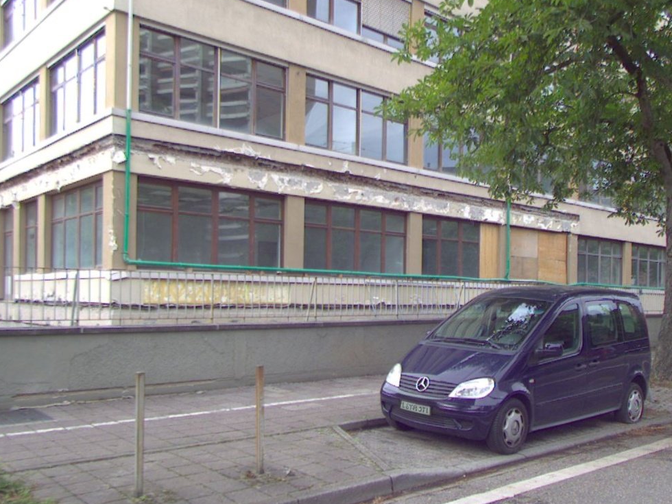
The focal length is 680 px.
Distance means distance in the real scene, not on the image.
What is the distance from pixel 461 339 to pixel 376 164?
17.7 meters

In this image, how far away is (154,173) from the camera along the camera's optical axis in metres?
19.5

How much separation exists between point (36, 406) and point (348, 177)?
1703 centimetres

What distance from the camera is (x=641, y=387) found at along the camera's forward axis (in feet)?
29.6

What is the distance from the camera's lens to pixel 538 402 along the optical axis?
7409 millimetres

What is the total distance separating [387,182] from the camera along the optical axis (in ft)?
83.7

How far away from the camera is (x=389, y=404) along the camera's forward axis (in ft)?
25.9

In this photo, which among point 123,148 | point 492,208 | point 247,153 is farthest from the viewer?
point 492,208

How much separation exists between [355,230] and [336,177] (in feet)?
6.47

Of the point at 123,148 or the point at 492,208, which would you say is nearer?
the point at 123,148

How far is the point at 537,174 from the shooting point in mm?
15644

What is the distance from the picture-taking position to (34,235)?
2444 cm

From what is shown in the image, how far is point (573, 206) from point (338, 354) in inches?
995

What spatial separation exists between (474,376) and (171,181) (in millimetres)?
14703

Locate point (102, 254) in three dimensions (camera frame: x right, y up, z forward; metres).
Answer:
(-6.44, -0.08, 19.06)

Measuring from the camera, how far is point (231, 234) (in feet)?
94.0

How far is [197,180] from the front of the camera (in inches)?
806

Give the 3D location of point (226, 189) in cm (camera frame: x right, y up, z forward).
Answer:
(-336, 184, 2125)

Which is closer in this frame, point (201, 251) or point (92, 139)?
point (92, 139)

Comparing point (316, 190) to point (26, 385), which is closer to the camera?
point (26, 385)

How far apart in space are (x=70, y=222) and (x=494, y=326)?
18.6m

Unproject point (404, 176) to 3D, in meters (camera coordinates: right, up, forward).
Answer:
(2.60, 2.75, 25.98)

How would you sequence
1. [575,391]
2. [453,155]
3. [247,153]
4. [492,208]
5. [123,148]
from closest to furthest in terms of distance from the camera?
[575,391] → [453,155] → [123,148] → [247,153] → [492,208]
